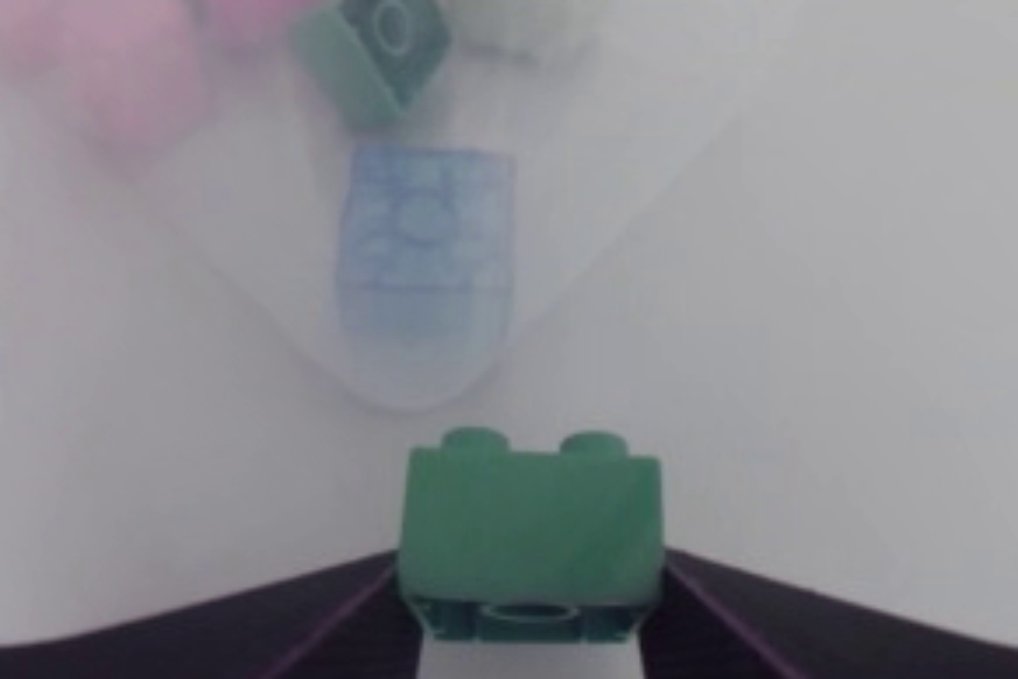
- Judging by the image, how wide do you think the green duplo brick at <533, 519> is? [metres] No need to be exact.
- 0.03 metres
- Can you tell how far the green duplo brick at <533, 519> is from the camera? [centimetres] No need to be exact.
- 9 centimetres
